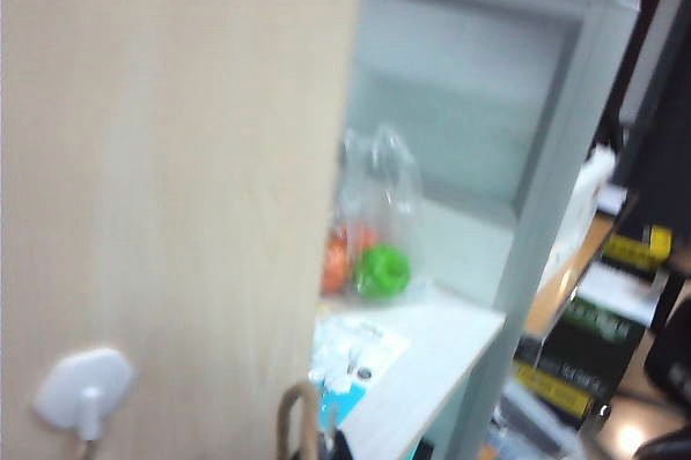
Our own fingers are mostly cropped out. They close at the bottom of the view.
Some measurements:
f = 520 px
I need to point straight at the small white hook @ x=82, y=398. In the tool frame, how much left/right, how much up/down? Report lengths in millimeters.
left by 94 mm and down by 57 mm
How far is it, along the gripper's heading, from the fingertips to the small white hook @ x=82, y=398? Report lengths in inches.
roughly 2.6 in
